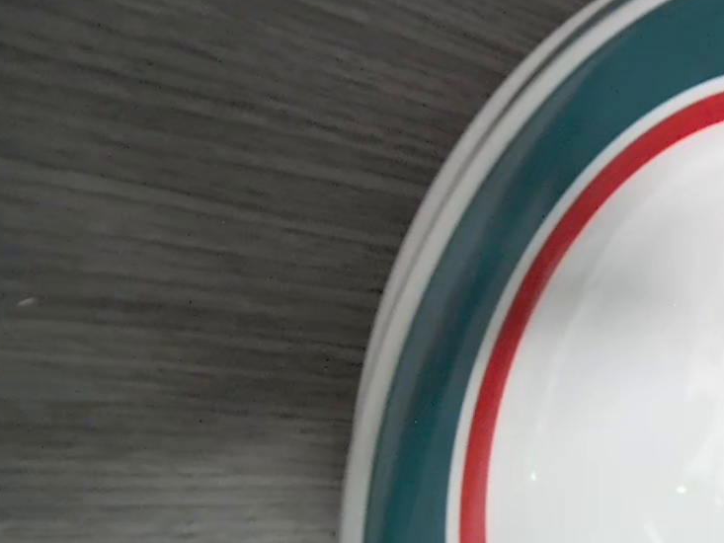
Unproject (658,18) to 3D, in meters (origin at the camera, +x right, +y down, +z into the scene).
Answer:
(0.048, -0.040, 0.101)

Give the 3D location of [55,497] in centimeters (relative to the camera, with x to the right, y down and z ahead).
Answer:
(-4.7, 3.5, 13.1)

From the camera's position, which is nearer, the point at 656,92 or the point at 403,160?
the point at 656,92

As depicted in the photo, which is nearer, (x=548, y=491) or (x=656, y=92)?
(x=656, y=92)

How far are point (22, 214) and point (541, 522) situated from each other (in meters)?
0.10

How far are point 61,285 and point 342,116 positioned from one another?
0.170 ft

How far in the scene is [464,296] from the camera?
0.10 m

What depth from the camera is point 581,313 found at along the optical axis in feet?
0.42

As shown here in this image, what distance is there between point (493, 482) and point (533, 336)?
2.7cm

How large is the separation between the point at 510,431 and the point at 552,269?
31 mm

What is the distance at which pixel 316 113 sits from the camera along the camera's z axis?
130mm

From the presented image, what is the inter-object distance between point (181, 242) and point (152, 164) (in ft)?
0.04

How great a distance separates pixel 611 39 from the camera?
0.10m

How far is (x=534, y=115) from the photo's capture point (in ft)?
0.32

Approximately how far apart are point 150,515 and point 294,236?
52mm

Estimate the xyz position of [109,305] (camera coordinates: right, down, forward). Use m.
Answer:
(-0.039, 0.005, 0.129)

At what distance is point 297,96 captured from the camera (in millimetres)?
130

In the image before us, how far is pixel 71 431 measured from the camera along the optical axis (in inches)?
5.13

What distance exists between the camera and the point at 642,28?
10.0 cm

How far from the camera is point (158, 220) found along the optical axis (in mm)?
128
